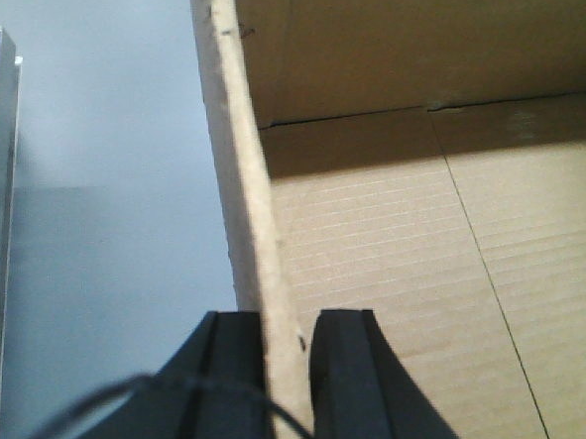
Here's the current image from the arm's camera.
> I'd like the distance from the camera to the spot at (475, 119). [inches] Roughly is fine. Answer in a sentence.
The spot at (475, 119) has a depth from the camera of 14 in.
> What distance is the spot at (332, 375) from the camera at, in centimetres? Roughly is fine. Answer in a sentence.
Seen from the camera, the spot at (332, 375) lies at a depth of 8 cm.
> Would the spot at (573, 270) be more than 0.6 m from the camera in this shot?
No.
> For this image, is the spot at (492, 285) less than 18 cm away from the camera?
No.
